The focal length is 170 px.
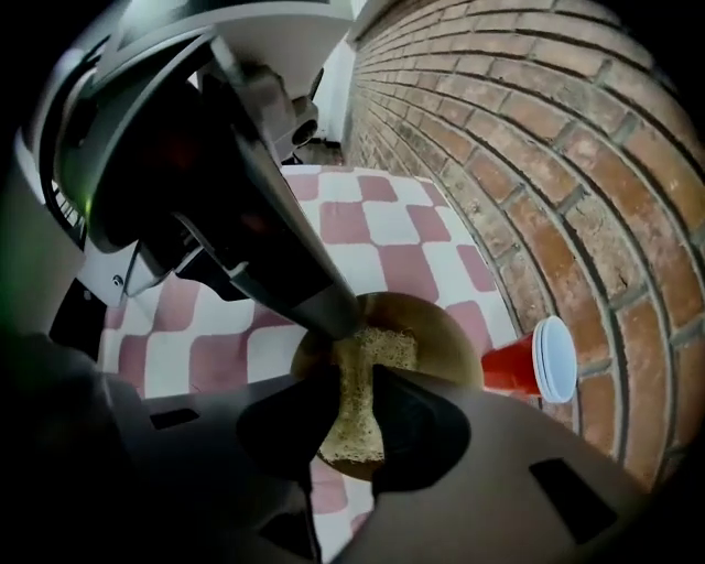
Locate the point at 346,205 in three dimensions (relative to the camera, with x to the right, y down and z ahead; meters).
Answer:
(-0.014, -0.119, 0.241)

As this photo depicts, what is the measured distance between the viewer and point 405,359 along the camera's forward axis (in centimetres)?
11.5

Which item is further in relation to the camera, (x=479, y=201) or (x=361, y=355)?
(x=479, y=201)

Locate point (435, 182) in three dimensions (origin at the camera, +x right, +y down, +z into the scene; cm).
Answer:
(19.1, -24.0, 34.0)

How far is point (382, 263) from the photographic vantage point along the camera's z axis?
19.9 cm

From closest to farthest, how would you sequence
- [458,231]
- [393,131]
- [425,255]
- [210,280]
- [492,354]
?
[210,280] → [492,354] → [425,255] → [458,231] → [393,131]

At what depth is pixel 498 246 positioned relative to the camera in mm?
214

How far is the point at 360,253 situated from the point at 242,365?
6.76 inches

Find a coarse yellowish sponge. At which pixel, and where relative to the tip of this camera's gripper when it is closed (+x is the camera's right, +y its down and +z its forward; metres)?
[380,350], offset (0.025, -0.003, 0.010)

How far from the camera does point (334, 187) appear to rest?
0.26 metres

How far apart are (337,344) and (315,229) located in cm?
15.3

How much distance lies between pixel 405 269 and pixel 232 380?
218mm

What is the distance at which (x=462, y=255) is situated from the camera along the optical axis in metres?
0.23

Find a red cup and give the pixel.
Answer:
[529,362]

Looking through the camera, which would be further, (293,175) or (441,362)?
(293,175)

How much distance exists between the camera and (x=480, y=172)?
0.22 meters

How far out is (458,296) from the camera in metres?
0.20

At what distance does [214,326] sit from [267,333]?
0.192 feet

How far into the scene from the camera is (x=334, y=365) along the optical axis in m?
0.10
